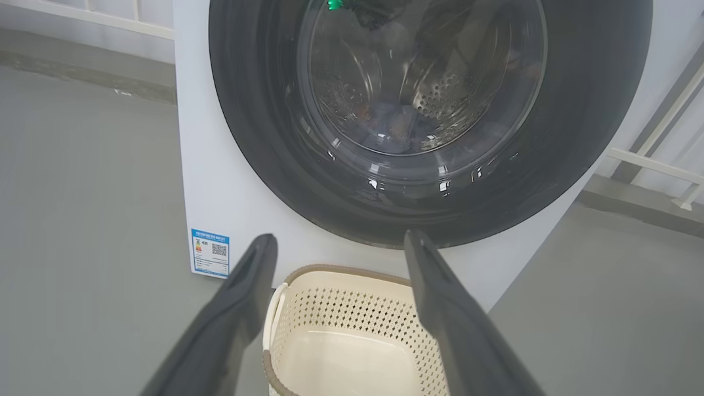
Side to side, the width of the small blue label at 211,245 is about 6.5 centimetres.
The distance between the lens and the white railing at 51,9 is 88.9 centimetres.
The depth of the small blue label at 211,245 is 53.7 centimetres.
